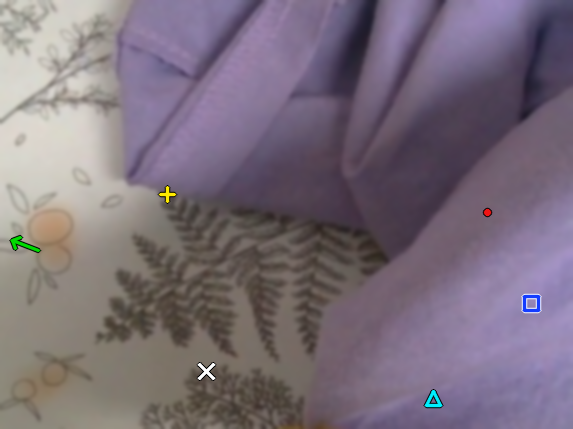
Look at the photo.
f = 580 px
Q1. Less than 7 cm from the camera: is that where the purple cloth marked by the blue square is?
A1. No

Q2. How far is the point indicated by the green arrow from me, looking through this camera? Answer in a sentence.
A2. Looking through the camera, the point indicated by the green arrow is about 17.2 cm away.

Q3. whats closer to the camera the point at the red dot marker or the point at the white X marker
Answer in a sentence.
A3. For the point at the red dot marker versus the point at the white X marker, closer to the camera is the point at the red dot marker.

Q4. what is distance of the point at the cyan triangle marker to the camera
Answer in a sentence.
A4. The camera is separated from the point at the cyan triangle marker by 10.6 cm.

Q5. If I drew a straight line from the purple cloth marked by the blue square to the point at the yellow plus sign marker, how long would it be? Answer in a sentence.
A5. The distance separating the purple cloth marked by the blue square and the point at the yellow plus sign marker is roughly 11.5 cm.

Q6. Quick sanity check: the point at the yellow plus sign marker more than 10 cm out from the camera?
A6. Yes

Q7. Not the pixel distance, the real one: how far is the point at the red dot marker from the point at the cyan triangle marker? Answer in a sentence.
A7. The Euclidean distance from the point at the red dot marker to the point at the cyan triangle marker measures 3.6 cm.

